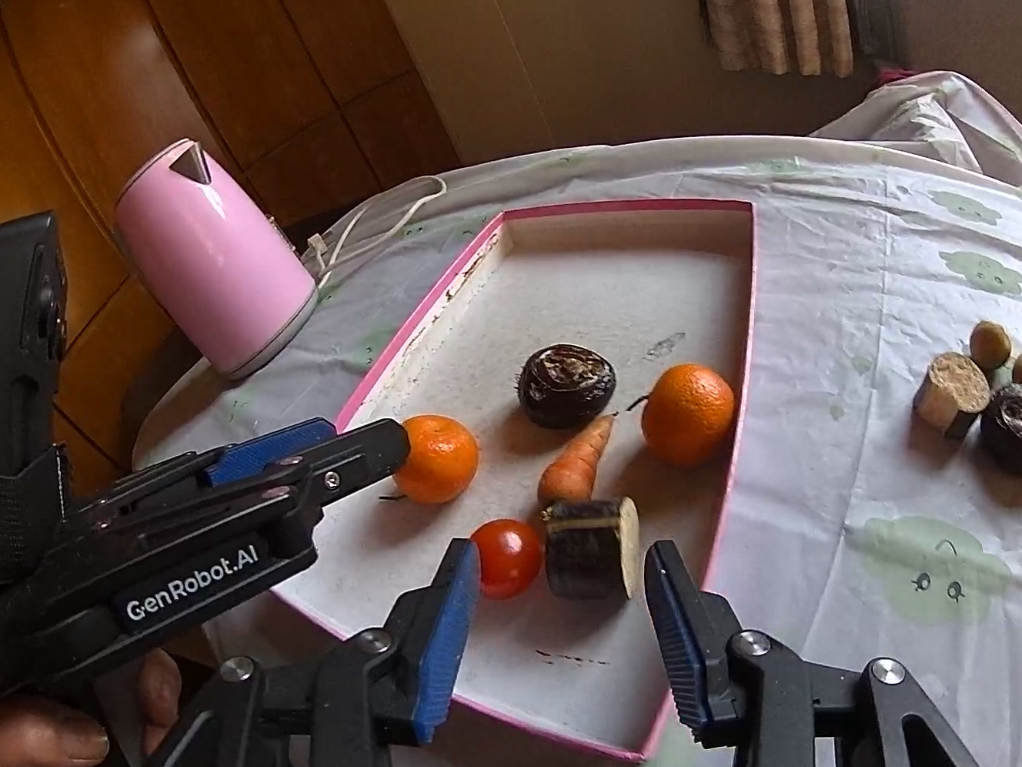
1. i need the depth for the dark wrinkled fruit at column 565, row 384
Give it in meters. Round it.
0.21 m
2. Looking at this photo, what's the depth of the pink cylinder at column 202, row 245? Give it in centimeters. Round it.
31 cm
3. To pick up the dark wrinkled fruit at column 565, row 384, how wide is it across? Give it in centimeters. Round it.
4 cm
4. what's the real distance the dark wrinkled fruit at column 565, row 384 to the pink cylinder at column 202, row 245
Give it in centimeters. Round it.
37 cm
